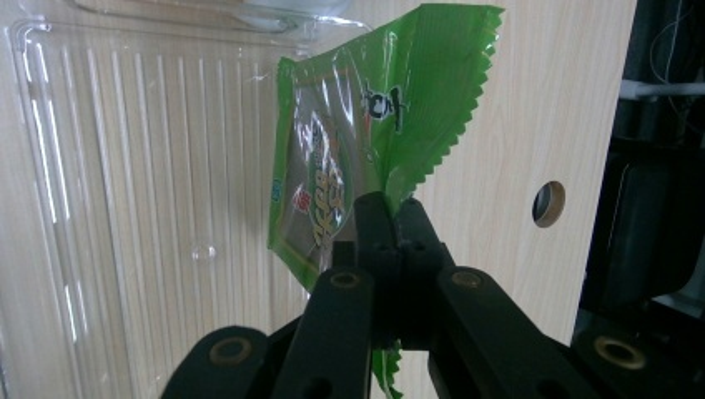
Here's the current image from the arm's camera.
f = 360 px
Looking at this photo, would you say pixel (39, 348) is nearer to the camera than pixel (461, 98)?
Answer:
no
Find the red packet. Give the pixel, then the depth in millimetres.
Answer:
I can't spot any red packet.
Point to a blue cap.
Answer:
The camera can't see the blue cap from here.
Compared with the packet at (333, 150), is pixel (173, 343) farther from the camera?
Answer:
yes
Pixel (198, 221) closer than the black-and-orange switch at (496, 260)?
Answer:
I can't answer that: there isn't a black-and-orange switch in the photo.
